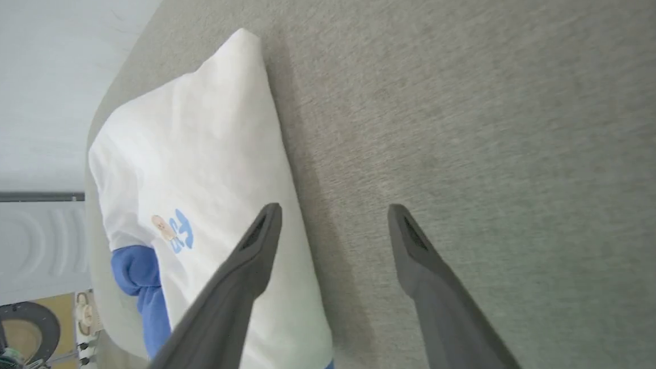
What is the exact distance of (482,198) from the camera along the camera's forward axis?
0.362ft

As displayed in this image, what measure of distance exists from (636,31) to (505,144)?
5.2 centimetres

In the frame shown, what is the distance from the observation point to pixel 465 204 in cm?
11.4

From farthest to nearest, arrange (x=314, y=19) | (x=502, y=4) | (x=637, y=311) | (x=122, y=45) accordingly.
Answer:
(x=122, y=45) > (x=314, y=19) > (x=502, y=4) > (x=637, y=311)

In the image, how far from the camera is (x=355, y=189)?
14.4 cm

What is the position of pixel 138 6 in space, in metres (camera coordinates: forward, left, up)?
(0.497, 0.329, 0.309)

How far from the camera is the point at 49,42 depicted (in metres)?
0.53

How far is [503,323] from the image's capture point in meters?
0.10

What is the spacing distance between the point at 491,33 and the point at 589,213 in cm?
7.8

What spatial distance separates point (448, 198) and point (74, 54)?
0.75m

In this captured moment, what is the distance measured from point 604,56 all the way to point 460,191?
0.07 m

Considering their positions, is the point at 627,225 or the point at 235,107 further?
the point at 235,107

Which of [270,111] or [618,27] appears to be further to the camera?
[270,111]

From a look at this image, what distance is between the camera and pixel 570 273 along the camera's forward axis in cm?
9.1

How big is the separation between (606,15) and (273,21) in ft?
0.59

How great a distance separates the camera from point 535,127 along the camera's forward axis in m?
0.10

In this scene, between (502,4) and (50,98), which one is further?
(50,98)

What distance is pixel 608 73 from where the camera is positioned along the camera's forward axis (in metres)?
0.09

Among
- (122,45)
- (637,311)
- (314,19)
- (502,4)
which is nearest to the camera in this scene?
(637,311)

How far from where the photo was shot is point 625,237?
8.3cm

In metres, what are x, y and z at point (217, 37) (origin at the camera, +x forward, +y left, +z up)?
(0.242, 0.092, 0.123)

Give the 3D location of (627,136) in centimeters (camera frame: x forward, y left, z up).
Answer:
(8.5, -9.7, 1.6)

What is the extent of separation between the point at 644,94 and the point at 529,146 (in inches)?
1.41
